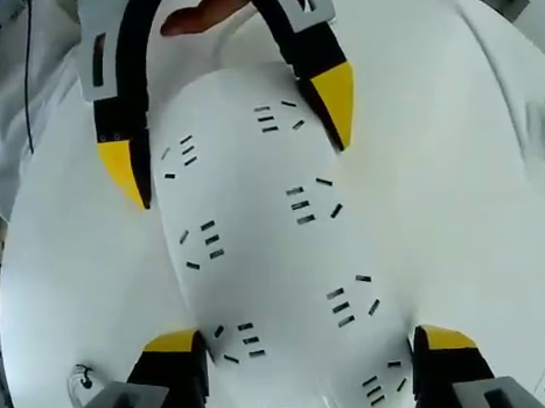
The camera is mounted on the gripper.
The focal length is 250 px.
Verify: pixel (390, 215) has smaller depth from the camera than pixel (214, 292).
1) Yes
2) No
2) No
Length of the straight line joining pixel (503, 211) and pixel (229, 301)?
1) 3.5in
2) 7.1in
3) 14.6in
2) 7.1in
which of pixel (237, 19) and pixel (229, 301) does the camera see from farther away
1) pixel (229, 301)
2) pixel (237, 19)
2) pixel (237, 19)
Estimate the distance that separates pixel (390, 215) and pixel (237, 19).
1) 4.3in
2) 8.2in
2) 8.2in
What is the Euclidean distance between pixel (388, 211) and pixel (214, 292)?
1) 3.9in
2) 2.5in
3) 6.0in
4) 9.2in
1) 3.9in
From where this photo was taken, how far away is pixel (503, 211)?
1) 4.5in
2) 38.7in
3) 18.9in
4) 9.2in
1) 4.5in
